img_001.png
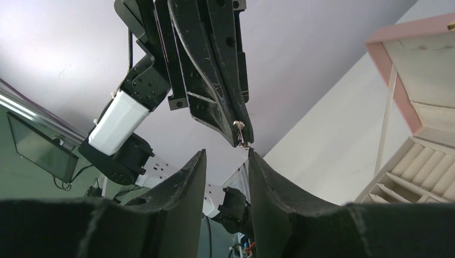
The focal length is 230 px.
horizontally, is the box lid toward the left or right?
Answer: Right
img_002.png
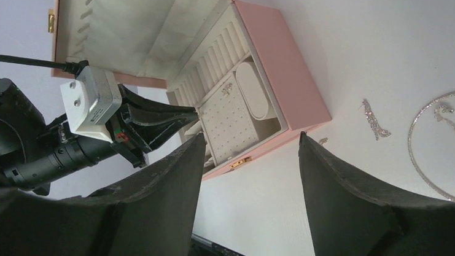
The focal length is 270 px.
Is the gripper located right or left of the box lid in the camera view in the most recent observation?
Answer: Right
